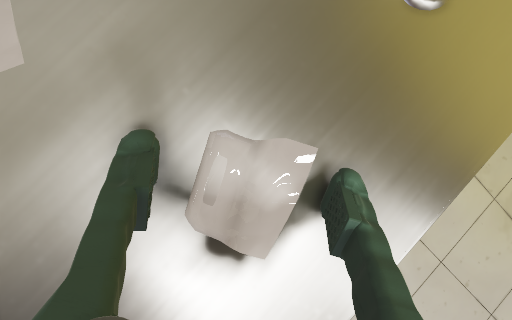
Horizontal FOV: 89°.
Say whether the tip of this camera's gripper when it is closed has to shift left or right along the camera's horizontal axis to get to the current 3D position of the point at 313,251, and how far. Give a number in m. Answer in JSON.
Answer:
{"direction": "right", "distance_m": 0.037}

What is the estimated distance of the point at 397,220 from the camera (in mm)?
157

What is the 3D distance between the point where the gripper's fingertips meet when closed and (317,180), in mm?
42

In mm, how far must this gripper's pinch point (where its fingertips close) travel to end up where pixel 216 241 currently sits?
40

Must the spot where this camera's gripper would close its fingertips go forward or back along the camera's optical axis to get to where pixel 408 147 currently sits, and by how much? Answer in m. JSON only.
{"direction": "forward", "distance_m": 0.021}

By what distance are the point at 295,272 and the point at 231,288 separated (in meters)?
0.037

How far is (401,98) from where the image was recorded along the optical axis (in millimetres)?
154

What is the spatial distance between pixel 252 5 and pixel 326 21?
42mm

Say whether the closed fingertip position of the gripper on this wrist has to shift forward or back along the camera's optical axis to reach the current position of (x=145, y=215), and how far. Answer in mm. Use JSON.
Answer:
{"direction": "back", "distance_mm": 38}

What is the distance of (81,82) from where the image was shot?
0.128 meters

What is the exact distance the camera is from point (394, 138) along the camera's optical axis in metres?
0.155

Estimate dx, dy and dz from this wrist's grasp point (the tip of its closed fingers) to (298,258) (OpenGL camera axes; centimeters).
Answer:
(2.9, -4.8, -1.3)

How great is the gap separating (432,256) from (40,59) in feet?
4.927

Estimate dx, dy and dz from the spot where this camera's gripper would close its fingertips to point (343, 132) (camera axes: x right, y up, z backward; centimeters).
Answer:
(5.5, 2.3, -1.4)

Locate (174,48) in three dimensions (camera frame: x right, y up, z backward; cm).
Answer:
(-4.1, 5.7, -13.3)

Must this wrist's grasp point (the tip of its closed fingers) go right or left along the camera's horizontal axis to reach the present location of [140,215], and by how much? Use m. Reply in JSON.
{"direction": "left", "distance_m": 0.038}

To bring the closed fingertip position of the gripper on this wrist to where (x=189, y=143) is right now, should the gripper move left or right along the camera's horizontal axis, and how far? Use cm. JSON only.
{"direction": "left", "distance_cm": 3.0}

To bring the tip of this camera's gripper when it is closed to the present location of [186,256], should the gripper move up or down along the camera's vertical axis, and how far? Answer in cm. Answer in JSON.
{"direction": "down", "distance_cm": 4.3}

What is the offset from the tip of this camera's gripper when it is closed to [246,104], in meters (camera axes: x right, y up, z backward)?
(0.000, 0.037, -0.005)

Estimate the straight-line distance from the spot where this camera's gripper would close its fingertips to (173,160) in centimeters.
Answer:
3.8
